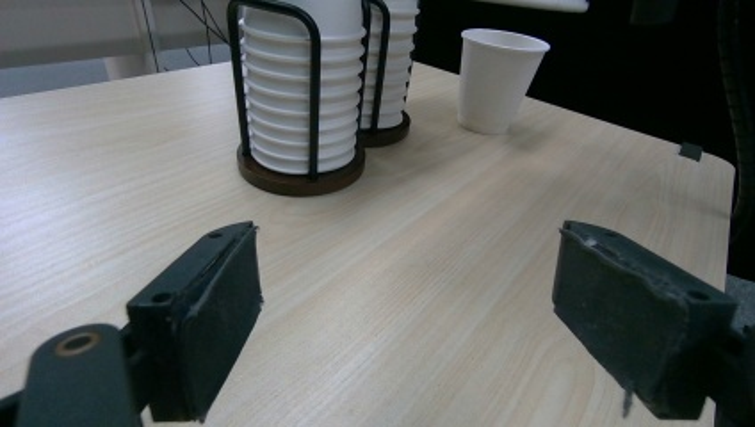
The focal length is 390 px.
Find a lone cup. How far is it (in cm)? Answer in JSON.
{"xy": [499, 80], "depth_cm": 38.3}
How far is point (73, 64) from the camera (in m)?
1.51
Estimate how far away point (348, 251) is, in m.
0.25
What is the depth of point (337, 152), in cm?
29.5
